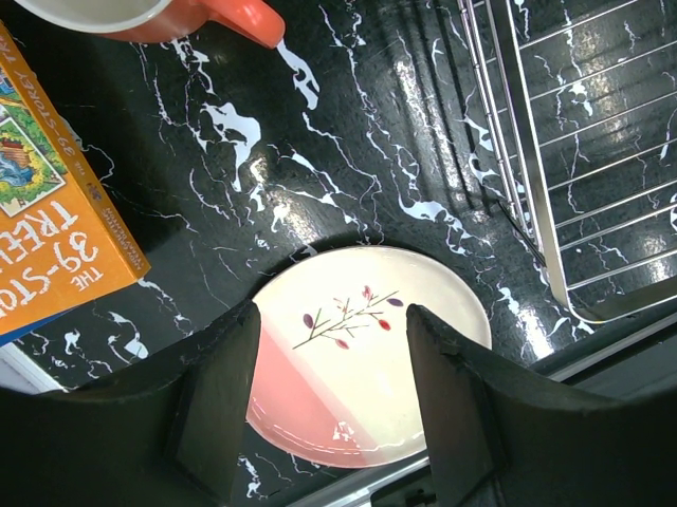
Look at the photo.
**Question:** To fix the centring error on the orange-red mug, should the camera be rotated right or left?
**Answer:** left

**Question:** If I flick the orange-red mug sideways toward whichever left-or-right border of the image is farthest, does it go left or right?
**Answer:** right

